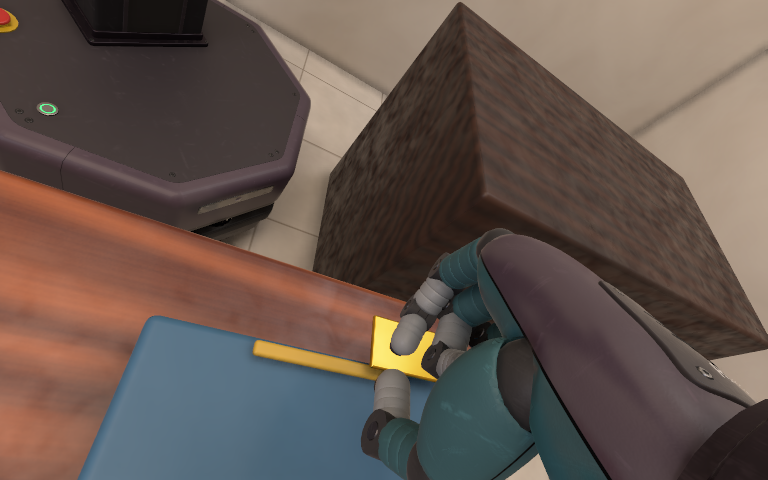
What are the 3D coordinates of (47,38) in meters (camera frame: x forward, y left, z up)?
(0.535, 0.481, 0.288)

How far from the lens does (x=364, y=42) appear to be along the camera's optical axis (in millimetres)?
1259

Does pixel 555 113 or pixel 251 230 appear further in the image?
pixel 251 230

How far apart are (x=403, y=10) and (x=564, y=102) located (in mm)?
687

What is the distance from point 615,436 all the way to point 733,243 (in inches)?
56.82

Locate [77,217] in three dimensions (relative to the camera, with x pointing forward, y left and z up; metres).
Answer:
(0.280, 0.230, 0.017)

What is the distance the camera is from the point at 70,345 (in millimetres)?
245

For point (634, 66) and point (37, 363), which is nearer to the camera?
point (37, 363)

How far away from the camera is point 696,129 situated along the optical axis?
1.311 m

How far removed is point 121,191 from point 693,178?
1601 mm

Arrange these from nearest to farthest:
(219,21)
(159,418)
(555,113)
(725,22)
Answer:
1. (159,418)
2. (555,113)
3. (219,21)
4. (725,22)

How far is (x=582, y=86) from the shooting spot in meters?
1.350

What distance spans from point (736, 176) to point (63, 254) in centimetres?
160.9

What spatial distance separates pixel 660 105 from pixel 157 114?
163.6 centimetres

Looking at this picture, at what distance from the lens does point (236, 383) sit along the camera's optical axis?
22.3 cm

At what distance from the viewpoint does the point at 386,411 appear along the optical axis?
14.7 centimetres

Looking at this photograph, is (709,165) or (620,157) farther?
(709,165)

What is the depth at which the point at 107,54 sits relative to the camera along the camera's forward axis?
575 millimetres

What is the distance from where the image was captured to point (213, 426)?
0.206 m

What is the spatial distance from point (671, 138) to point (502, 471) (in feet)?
5.569

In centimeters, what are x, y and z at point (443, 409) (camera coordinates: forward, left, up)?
(9.9, -1.6, -4.5)

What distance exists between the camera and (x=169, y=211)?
0.547 metres

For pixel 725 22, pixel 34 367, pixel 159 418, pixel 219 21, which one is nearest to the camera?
pixel 159 418
